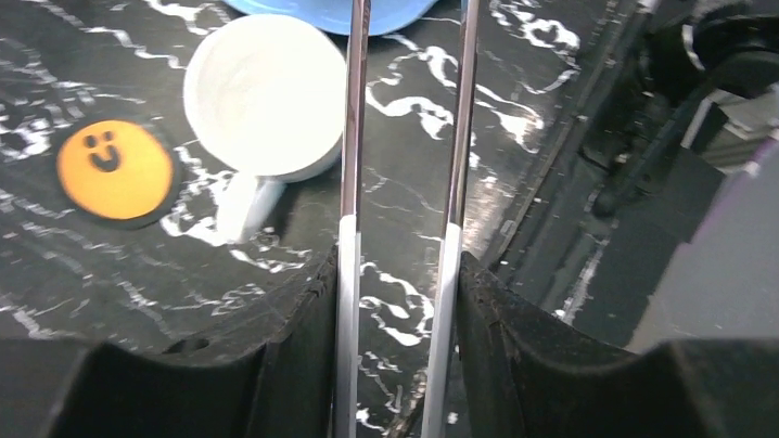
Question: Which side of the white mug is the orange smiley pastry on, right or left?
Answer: left

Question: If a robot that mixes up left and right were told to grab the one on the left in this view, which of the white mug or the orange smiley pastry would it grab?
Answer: the white mug

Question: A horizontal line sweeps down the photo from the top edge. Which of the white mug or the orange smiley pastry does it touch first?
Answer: the white mug

